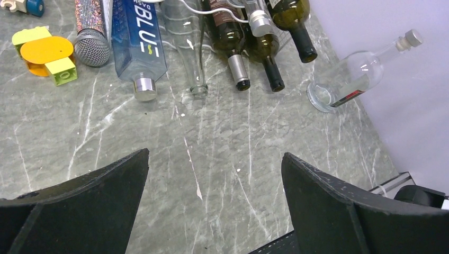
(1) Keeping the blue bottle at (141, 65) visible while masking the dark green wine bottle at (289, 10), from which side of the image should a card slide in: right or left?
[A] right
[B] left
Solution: A
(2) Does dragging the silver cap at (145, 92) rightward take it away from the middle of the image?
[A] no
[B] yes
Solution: A
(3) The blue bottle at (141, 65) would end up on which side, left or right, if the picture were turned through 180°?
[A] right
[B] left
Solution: A
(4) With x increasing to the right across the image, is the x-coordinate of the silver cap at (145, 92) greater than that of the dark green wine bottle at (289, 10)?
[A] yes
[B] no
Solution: B
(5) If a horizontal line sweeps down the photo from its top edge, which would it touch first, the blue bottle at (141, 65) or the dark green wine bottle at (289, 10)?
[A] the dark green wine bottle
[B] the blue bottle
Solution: A
